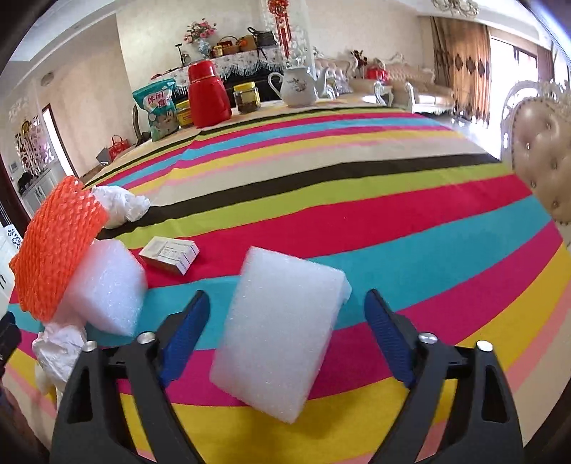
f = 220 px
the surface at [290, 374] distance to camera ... 85 mm
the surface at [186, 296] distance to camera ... 166 mm
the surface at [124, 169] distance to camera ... 505 mm
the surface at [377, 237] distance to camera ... 185 mm
